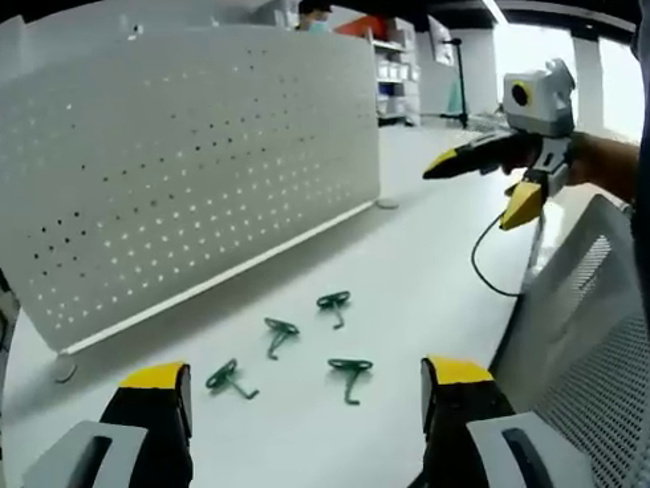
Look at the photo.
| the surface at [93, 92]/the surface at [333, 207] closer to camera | the surface at [93, 92] |
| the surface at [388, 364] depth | 267 millimetres |
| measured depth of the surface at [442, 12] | 3407 millimetres |
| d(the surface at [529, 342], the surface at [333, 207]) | 420 millimetres |
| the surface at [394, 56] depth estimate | 3625 millimetres |
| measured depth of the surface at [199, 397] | 237 millimetres |
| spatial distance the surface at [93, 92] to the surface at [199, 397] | 362 millimetres |
